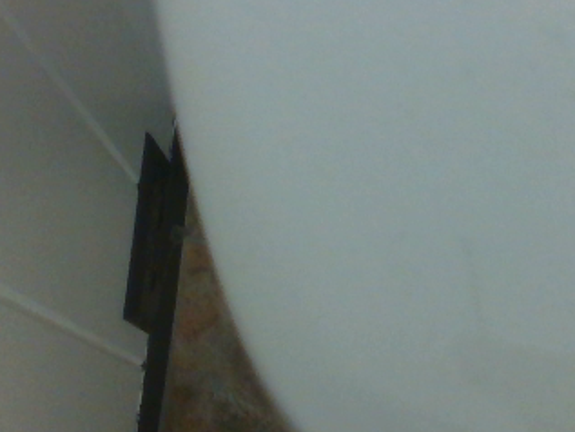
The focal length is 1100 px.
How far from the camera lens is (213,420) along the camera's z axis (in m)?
0.857

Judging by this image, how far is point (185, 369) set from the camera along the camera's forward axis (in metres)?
0.868

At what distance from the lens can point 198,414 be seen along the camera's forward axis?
0.859 meters

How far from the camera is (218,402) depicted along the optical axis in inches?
33.88
